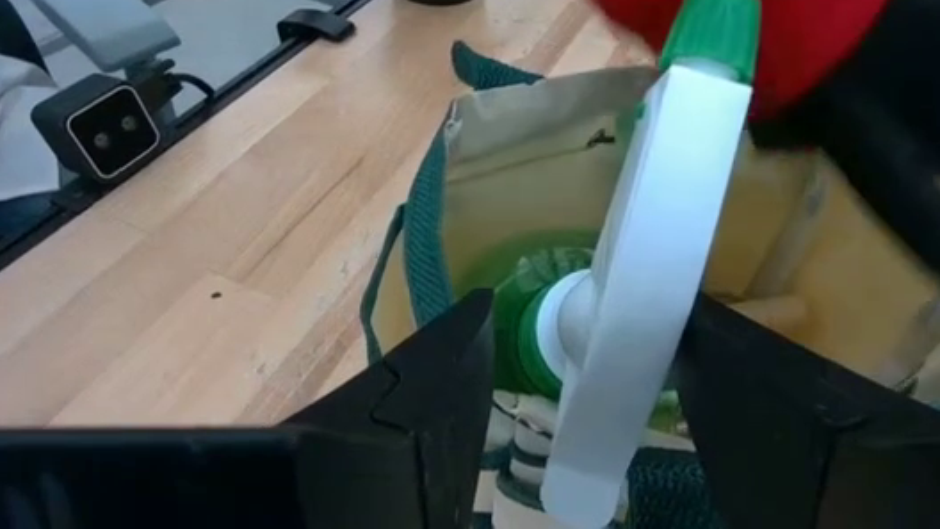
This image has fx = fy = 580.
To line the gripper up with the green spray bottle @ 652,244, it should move 0.4 inches to the right and 0.8 inches up.
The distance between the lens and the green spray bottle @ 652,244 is 3.5 inches.
